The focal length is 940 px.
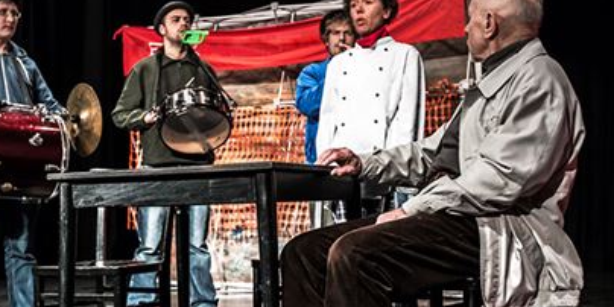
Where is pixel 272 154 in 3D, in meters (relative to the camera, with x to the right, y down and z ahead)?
(-0.25, 0.01, 6.96)

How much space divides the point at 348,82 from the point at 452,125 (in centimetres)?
129

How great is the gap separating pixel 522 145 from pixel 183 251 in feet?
4.78

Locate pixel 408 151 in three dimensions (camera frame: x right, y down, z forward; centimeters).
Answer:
(29, -1, 275)

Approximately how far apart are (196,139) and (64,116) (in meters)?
0.74

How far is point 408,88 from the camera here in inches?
153

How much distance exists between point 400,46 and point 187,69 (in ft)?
4.19

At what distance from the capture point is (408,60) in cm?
389

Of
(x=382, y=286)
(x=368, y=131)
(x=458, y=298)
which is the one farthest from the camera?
(x=458, y=298)

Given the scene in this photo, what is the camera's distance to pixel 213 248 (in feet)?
23.4

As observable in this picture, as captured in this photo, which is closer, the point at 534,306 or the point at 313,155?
the point at 534,306

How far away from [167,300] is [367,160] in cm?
100

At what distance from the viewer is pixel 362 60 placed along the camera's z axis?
3919mm

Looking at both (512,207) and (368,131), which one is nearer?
(512,207)

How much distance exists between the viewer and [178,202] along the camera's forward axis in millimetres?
2628

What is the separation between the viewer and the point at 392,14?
3.76 metres

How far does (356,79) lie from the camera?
3910 mm

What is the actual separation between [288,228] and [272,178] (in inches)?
176

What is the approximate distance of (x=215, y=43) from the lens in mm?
6978

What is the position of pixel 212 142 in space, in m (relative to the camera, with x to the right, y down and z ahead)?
(-0.41, -0.05, 4.03)

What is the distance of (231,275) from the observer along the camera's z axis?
23.5 feet

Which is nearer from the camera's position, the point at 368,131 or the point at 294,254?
the point at 294,254

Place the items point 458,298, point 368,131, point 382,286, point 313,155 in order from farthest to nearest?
point 458,298, point 313,155, point 368,131, point 382,286
